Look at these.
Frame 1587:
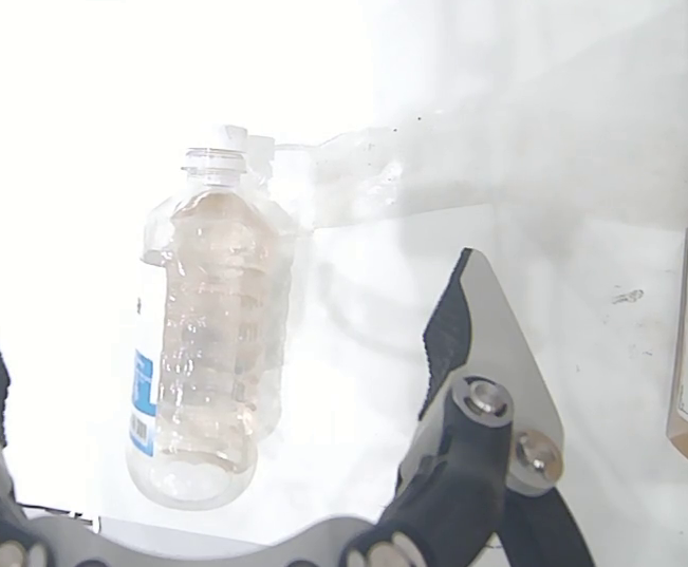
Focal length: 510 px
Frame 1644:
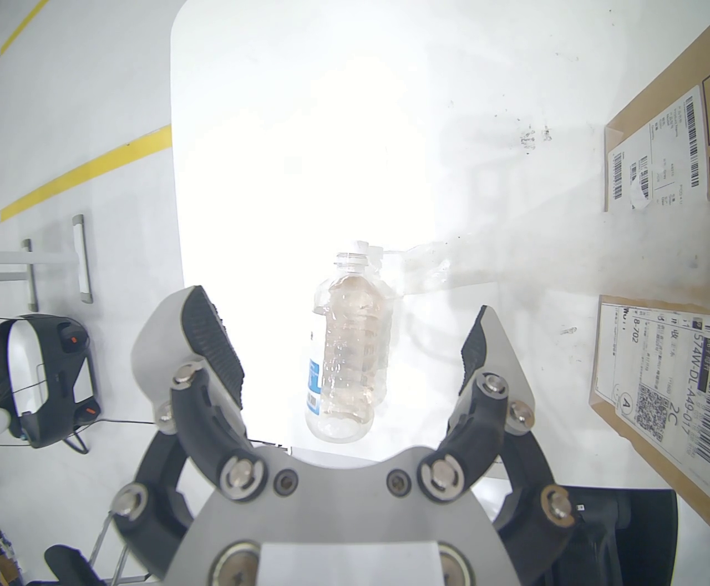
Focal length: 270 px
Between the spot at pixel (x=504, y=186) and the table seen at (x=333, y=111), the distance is 18.4 centimetres.
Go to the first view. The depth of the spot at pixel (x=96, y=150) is 26.3 centimetres.
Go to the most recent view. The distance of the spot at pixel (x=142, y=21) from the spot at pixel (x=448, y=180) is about 185.1 centimetres.
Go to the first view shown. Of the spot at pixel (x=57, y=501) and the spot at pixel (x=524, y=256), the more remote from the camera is the spot at pixel (x=57, y=501).
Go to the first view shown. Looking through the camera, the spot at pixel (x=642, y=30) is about 24.4 centimetres away.
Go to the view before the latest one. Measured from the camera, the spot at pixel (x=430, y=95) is 25.3 centimetres away.
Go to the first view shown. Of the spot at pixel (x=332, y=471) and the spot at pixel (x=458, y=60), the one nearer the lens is the spot at pixel (x=458, y=60).
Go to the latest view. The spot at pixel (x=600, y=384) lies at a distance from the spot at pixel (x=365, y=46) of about 37.5 centimetres.
